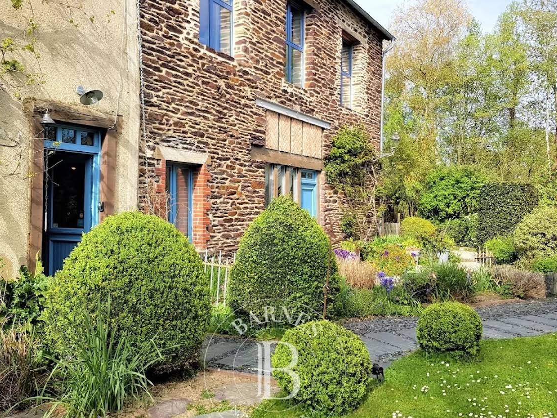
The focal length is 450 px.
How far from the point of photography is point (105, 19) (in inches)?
261

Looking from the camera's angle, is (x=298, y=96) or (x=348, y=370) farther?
(x=298, y=96)

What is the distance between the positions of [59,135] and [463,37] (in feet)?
69.2

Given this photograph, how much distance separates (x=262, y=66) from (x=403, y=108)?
1524 centimetres

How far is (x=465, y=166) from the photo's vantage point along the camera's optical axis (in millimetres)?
17229

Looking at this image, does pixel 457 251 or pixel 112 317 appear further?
pixel 457 251

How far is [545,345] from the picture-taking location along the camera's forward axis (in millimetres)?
4984

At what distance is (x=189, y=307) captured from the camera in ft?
12.1

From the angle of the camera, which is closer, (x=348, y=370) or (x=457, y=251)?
(x=348, y=370)

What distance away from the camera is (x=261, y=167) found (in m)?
9.76

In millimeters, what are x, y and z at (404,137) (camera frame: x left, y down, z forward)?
(-5447, -3084, 19356)

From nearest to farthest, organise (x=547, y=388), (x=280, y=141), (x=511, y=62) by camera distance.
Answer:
(x=547, y=388), (x=280, y=141), (x=511, y=62)

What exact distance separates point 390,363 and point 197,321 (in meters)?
1.96

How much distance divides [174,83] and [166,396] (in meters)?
5.61

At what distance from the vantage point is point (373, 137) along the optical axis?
14.4m

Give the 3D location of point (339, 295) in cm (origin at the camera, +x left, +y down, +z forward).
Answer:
(-80, 114, 589)

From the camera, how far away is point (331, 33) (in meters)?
12.1

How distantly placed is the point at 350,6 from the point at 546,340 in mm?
10551

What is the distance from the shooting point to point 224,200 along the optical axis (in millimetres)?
8726

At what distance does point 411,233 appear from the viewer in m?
15.8

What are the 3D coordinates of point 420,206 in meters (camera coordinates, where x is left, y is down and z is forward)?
(-5.70, -0.12, 17.94)

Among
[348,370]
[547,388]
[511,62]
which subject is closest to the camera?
[348,370]

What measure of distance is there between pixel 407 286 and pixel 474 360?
10.7ft
